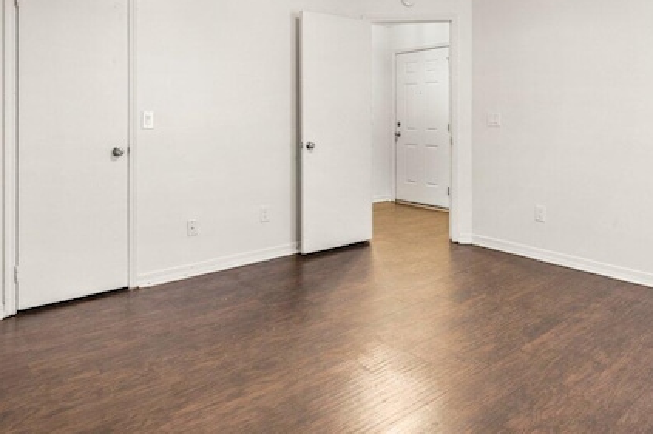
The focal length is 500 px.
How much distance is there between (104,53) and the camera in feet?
10.7

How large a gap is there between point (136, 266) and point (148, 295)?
0.26 meters

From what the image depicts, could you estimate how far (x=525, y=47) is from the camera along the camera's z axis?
13.7 ft

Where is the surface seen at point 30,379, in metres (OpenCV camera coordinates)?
(-1.34, 0.73, 2.37)

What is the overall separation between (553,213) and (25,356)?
12.4 ft

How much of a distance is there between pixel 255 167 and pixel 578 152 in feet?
8.50

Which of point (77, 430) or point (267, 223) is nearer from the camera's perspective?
point (77, 430)

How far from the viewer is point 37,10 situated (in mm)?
2998

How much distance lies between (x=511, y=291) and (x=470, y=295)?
0.33 m

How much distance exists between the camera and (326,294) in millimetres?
3460

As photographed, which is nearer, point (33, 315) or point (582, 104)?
point (33, 315)

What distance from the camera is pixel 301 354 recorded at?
8.44 ft

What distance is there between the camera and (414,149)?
691 centimetres

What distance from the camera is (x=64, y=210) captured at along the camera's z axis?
127 inches

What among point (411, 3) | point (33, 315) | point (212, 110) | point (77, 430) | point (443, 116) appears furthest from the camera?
point (443, 116)

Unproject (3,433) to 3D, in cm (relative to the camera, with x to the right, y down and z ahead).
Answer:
(-120, 80, 196)

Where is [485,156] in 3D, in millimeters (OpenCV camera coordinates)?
(1474, -564, 4615)

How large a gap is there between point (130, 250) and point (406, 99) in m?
4.61

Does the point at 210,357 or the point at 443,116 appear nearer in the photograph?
the point at 210,357

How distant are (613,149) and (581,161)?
0.87 feet

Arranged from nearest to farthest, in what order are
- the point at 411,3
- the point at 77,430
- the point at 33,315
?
the point at 77,430 < the point at 33,315 < the point at 411,3

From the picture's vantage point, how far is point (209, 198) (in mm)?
3915

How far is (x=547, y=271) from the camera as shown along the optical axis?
395cm
